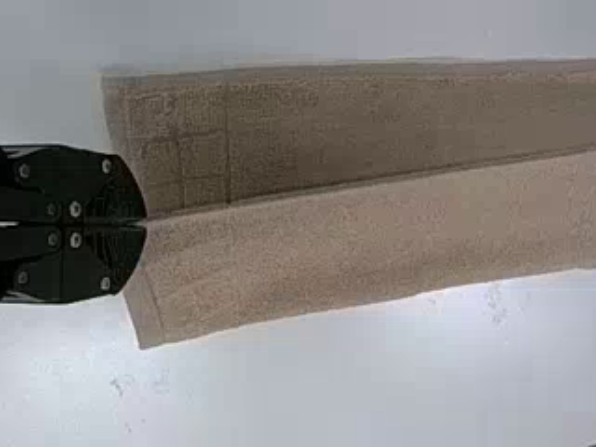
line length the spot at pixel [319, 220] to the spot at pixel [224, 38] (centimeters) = 12.9
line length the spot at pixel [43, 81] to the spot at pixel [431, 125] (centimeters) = 23.9
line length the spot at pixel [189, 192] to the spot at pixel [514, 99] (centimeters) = 23.7
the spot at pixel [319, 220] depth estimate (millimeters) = 281
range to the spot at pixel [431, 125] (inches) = 11.1
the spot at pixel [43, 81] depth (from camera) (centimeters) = 20.8
